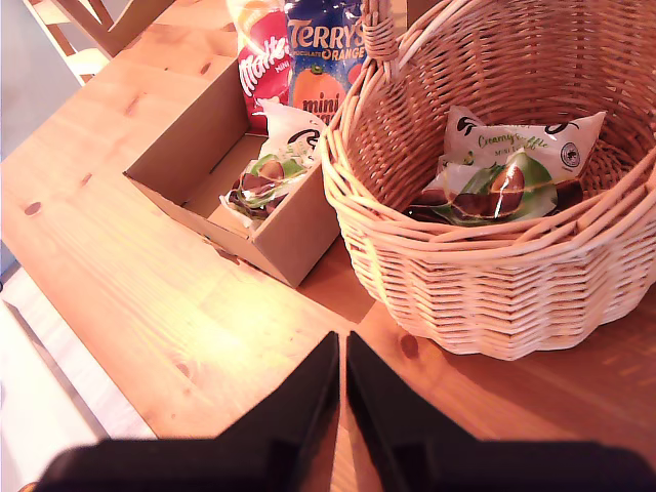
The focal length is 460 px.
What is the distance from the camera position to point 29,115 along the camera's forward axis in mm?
1700

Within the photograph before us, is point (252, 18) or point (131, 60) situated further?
point (131, 60)

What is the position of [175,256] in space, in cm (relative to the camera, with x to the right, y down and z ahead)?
(-15.1, 0.8, 44.2)

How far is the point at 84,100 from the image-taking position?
75.0 centimetres

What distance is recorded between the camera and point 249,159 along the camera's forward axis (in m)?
0.478

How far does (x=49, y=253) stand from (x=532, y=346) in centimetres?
51.9

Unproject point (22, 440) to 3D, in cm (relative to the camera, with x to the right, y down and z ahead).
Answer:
(-25.4, 15.6, 37.6)

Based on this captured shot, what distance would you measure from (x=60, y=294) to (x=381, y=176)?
370 millimetres

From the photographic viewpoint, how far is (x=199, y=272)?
1.366ft

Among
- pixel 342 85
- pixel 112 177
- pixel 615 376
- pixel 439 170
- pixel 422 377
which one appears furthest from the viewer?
pixel 112 177

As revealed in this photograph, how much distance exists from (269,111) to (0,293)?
1.727 m

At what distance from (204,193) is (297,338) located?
21.4 centimetres

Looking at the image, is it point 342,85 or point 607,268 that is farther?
point 342,85

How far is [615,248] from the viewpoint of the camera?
0.173 metres

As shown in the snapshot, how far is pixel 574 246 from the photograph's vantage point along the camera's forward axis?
0.163m

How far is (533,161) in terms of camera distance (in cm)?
26.9

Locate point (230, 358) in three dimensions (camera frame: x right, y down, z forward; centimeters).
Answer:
(-7.9, 8.2, 35.0)

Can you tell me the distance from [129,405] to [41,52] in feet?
5.529

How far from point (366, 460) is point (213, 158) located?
0.436 meters

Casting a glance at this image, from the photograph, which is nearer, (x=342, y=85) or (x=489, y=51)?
(x=489, y=51)

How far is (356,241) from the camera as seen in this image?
0.229 metres

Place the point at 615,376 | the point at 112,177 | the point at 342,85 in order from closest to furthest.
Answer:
the point at 615,376 < the point at 342,85 < the point at 112,177

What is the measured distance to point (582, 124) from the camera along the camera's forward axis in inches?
10.59
